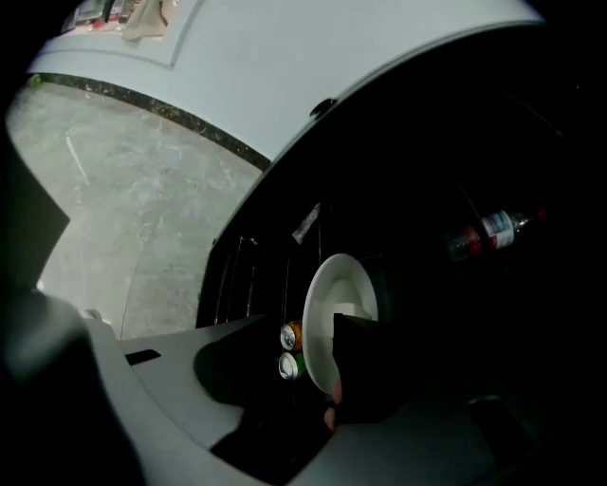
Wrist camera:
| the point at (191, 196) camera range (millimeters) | 465 |
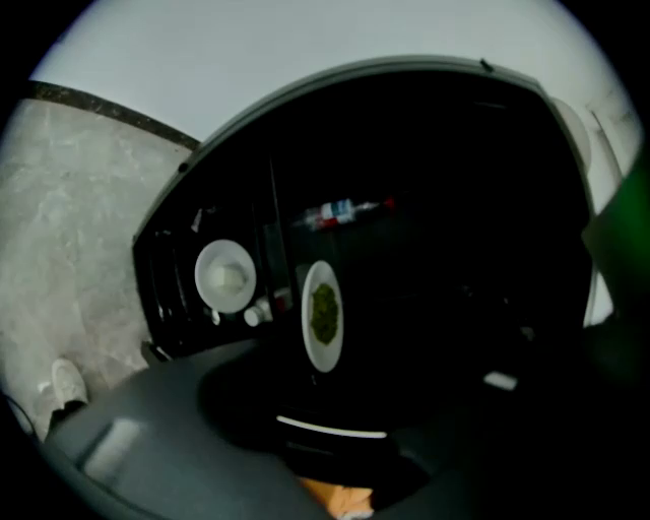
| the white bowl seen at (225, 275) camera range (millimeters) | 259 |
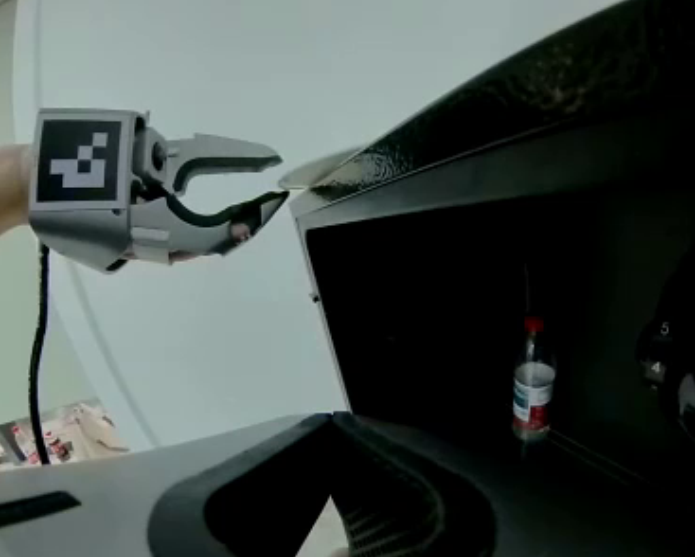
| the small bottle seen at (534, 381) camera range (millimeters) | 365 |
